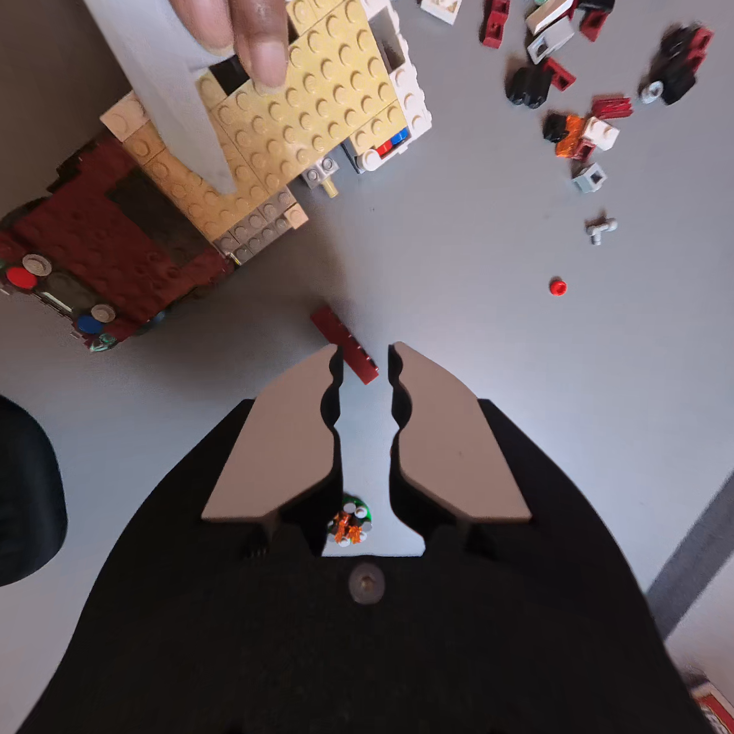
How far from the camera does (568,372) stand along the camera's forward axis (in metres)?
0.186

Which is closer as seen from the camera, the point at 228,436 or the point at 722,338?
the point at 228,436

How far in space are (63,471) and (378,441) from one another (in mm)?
186

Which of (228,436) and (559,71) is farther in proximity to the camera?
(559,71)

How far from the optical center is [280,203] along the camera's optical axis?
0.439 ft

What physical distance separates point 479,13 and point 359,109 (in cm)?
8.0

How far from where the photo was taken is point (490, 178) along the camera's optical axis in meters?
0.156

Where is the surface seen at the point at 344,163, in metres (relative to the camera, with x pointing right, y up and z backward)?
(-0.011, 0.099, -0.150)

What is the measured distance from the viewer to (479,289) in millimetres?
170

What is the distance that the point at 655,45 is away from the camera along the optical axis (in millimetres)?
146

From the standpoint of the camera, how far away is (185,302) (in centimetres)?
16.1

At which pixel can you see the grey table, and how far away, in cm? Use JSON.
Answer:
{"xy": [476, 337], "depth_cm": 17.7}

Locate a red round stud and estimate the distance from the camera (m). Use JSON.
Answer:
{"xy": [558, 286], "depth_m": 0.170}

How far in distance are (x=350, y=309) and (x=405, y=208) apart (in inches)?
2.28

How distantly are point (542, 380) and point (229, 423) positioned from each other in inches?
6.95

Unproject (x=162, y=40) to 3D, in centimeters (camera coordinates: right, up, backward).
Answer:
(-5.4, 8.7, -8.2)

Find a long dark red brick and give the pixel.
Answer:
(341, 341)

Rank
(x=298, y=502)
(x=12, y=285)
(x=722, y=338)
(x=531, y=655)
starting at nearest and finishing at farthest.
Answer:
(x=531, y=655), (x=298, y=502), (x=12, y=285), (x=722, y=338)

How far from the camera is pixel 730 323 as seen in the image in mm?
184

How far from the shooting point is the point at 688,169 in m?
0.161
